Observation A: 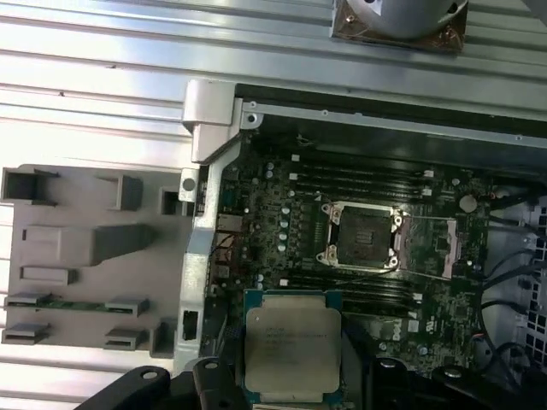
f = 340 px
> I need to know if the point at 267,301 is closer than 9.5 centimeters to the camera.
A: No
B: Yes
A
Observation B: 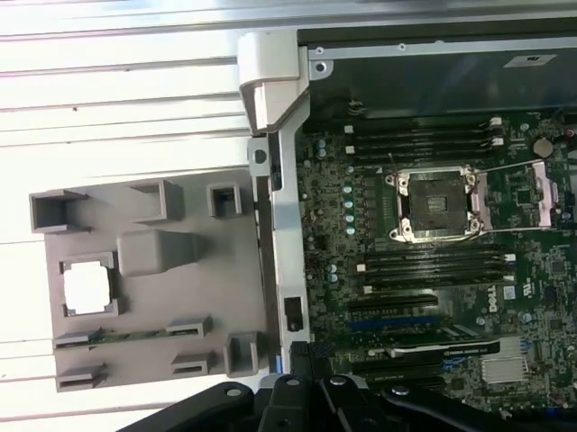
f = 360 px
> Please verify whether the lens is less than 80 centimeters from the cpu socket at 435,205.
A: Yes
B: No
A
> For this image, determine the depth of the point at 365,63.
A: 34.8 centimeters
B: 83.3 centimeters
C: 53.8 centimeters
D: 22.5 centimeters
D
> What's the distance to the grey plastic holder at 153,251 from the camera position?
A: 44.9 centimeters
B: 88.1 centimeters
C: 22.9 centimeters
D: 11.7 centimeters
C
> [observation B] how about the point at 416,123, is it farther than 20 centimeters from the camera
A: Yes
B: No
A
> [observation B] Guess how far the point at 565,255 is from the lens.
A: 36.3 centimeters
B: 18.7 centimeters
A
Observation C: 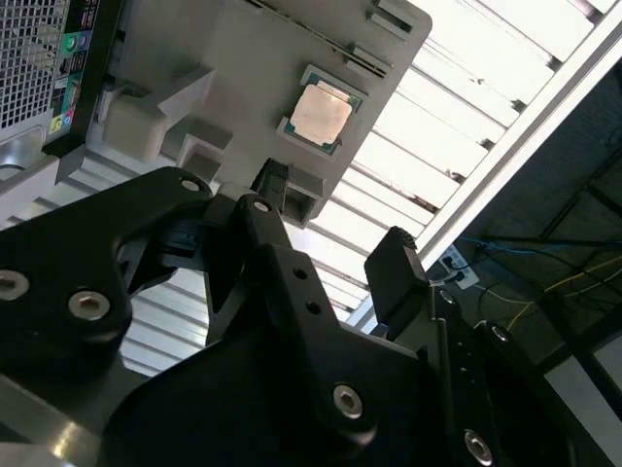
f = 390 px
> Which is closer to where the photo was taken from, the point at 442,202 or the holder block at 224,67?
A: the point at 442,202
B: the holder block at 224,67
B
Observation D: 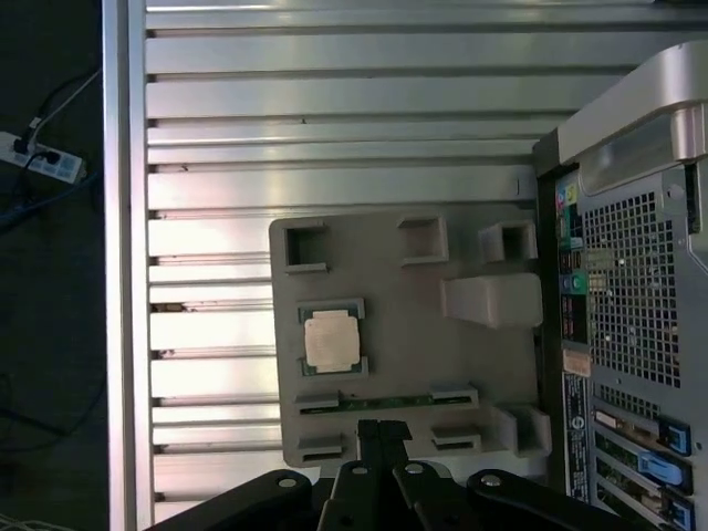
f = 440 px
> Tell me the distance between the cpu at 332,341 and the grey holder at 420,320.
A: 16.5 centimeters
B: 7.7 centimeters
B
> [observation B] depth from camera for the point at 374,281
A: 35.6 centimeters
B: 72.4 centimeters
A
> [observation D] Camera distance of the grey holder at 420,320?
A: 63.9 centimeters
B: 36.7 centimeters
B
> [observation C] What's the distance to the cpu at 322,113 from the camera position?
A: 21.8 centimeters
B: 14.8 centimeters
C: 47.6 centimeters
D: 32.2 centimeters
D
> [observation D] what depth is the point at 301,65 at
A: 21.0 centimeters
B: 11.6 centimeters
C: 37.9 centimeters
C
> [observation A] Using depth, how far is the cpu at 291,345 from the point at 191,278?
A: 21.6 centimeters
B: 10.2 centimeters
B
